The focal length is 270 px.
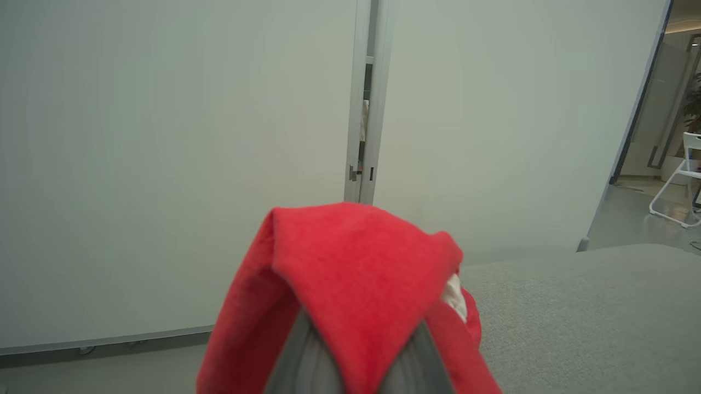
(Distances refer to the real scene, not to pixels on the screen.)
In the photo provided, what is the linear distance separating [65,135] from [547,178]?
1271 millimetres

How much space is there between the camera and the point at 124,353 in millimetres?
660

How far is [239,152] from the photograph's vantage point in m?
0.591

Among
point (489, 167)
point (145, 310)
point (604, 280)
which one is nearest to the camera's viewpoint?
point (604, 280)

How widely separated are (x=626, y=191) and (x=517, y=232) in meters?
3.352

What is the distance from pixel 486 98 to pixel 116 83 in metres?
0.848

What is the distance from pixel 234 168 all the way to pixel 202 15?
0.984 feet

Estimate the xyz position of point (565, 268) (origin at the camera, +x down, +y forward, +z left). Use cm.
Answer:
(15.0, 54.1, -44.7)

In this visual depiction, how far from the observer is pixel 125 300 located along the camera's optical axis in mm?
613

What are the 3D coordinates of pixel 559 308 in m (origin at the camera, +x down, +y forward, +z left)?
(0.180, 0.420, -0.338)

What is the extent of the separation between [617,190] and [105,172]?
425.1 cm

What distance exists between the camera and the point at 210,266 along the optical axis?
0.650 metres

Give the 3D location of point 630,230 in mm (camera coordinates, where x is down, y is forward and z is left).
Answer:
(258, 1934, -2122)

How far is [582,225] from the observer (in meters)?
1.019

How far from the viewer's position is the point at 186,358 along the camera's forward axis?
0.672 meters

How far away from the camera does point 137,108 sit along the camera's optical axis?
506mm

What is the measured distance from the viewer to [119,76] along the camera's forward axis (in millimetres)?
479

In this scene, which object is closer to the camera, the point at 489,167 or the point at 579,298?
the point at 579,298

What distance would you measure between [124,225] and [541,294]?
32.86 inches

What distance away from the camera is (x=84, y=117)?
48.3 centimetres

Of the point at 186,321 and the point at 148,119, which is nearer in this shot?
the point at 148,119

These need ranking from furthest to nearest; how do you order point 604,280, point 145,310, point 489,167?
point 489,167, point 145,310, point 604,280

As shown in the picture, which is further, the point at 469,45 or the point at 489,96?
the point at 489,96
